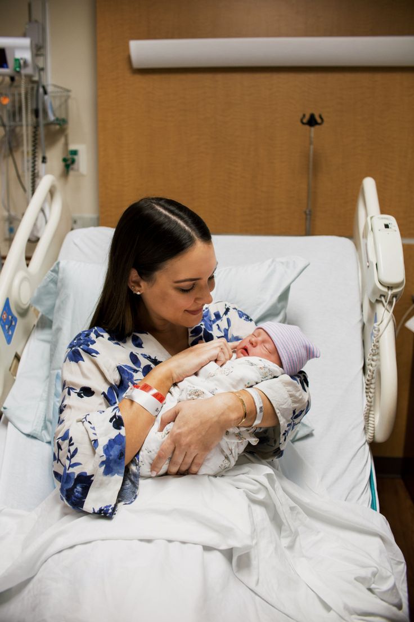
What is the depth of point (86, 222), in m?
3.13
